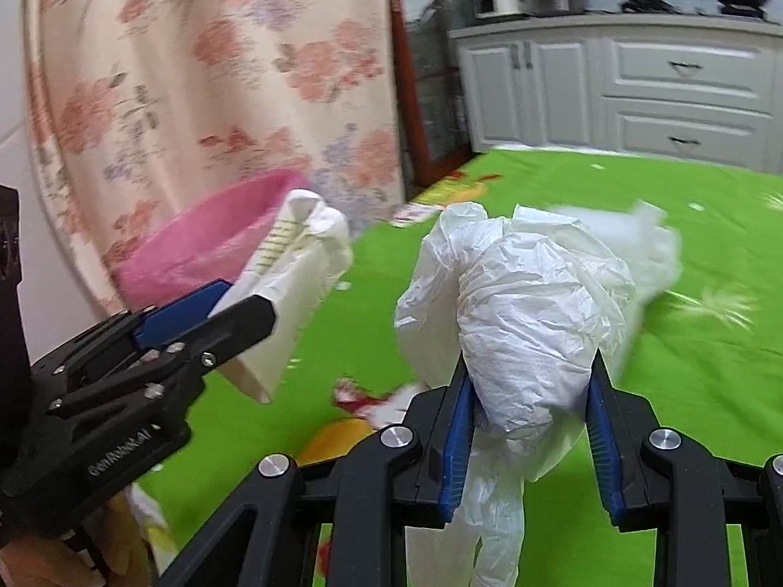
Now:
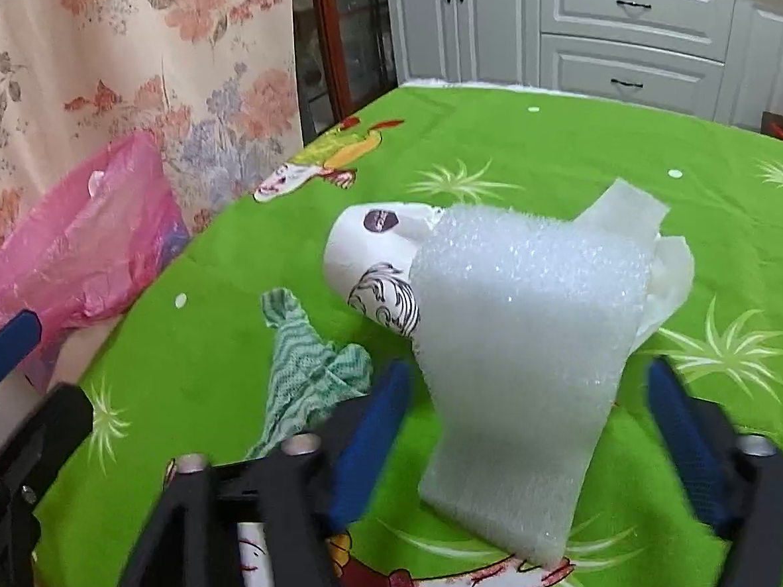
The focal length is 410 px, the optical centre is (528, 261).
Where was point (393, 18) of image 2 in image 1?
[466, 83]
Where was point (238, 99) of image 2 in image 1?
[349, 152]
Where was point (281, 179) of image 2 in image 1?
[410, 213]
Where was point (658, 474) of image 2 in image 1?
[666, 362]
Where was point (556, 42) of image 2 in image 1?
[618, 104]
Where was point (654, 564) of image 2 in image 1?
[663, 409]
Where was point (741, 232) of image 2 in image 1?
[738, 240]
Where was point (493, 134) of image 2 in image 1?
[568, 185]
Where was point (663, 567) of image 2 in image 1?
[669, 411]
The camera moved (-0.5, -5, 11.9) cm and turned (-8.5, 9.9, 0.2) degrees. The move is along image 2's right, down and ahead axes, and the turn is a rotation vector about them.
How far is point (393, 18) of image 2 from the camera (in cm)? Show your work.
In image 1: (466, 83)
Lens distortion: too large to triangulate
Depth by eye ~ 160.9 cm
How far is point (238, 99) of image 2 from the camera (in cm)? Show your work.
In image 1: (349, 152)
Lens distortion: too large to triangulate
Depth by eye ~ 46.9 cm
